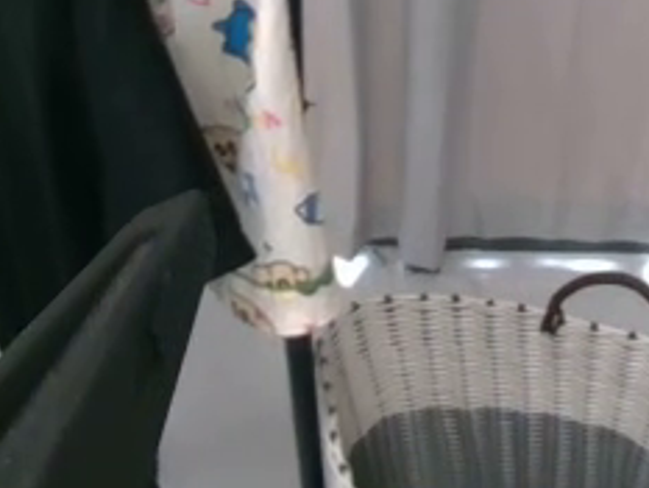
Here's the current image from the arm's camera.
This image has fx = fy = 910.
I want to know how far the point at (630, 349) is from the camera.
Its depth is about 83.3 cm.
Is the point at (196, 20) more distant from the camera than 90 cm? Reply YES or NO.
NO.
What's the camera depth reading for the point at (343, 132)?
Around 153.0 cm.
Depth to the point at (486, 218), please.
About 168.2 cm.
Tell me the distance from the viewpoint to the point at (636, 185).
Maybe 162.1 cm.
Tell me how far into the scene the point at (137, 68) sits, measured from the camera.
Its depth is about 57.4 cm.
